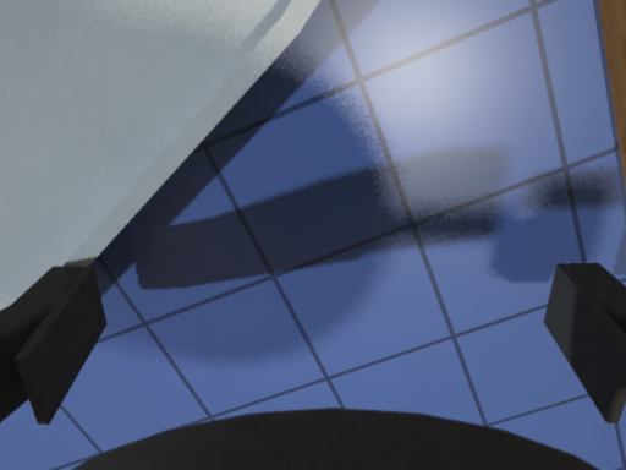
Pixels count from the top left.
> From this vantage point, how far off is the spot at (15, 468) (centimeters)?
Approx. 17.1 cm
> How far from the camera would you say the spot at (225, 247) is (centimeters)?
Approx. 13.6 cm
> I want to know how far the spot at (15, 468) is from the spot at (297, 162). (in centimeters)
Approx. 13.9 cm
